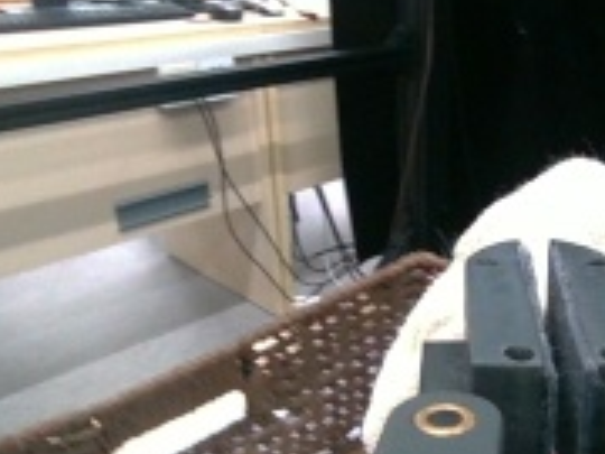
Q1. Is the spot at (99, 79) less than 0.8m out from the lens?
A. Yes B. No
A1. B

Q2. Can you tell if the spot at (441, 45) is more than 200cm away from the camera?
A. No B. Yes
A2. A

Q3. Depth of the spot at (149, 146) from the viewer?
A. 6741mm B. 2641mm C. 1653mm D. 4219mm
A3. C

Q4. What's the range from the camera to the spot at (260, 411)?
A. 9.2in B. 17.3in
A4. B

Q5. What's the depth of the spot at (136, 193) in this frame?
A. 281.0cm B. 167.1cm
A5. B

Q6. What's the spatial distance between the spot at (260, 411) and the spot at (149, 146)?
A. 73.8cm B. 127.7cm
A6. B

